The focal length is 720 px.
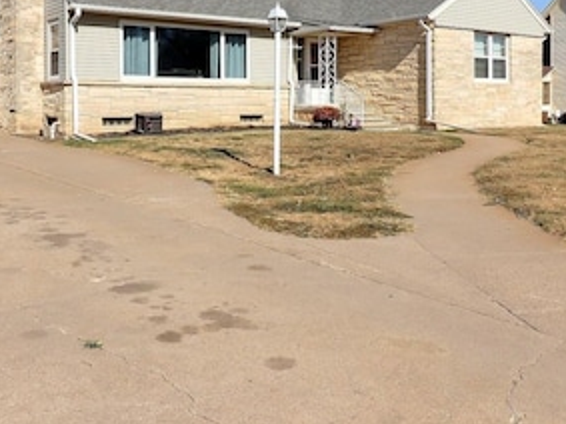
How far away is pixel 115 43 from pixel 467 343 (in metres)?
16.2

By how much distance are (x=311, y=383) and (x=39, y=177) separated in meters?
8.95

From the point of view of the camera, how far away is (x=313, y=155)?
14916mm

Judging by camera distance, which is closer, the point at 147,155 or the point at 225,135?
the point at 147,155

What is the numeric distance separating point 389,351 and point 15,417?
2.19m

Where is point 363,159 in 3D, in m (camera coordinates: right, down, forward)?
(1.57, -1.07, 14.43)

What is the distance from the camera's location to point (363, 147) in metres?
16.6

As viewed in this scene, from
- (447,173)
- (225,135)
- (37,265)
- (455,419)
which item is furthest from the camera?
(225,135)

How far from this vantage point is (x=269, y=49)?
22.5 metres

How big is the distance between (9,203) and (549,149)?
12.6m

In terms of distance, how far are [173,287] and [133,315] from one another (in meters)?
0.75

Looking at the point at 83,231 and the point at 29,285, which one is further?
the point at 83,231

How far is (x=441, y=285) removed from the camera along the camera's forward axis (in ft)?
20.1

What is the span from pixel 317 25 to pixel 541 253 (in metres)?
16.9

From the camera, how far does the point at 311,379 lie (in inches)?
162

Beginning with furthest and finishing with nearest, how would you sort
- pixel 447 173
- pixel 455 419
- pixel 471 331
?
pixel 447 173 → pixel 471 331 → pixel 455 419

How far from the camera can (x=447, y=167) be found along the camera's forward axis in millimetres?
13816

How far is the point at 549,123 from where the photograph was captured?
3094 cm

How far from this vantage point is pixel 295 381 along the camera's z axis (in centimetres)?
408

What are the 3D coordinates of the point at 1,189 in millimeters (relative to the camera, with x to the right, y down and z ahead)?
(-4183, -343, 10508)

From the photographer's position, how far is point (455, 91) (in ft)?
76.6

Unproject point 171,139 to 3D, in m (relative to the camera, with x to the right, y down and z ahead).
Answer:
(-2.80, -1.83, 17.78)
